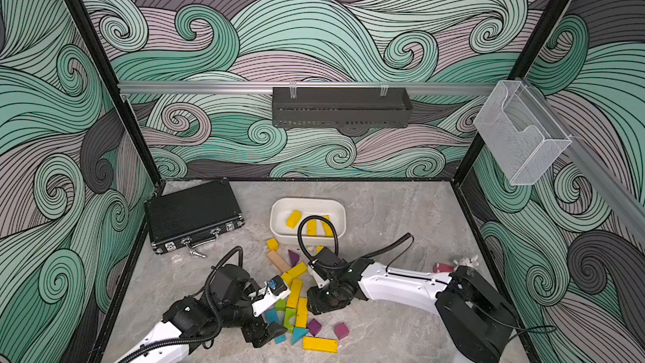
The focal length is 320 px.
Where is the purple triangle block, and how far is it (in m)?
(293, 258), 0.995 m
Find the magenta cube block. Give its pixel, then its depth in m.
(341, 330), 0.863 m
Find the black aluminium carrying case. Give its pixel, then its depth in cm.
(175, 218), 104.0 cm
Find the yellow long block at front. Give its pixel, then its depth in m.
(320, 344), 0.836 m
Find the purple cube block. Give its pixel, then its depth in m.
(314, 327), 0.856 m
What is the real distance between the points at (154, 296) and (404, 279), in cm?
72.0
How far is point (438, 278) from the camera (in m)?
0.52
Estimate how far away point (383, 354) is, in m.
0.83
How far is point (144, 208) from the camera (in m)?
1.07
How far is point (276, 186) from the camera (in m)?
1.23
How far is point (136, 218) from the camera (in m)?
1.13
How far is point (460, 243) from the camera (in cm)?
105.9
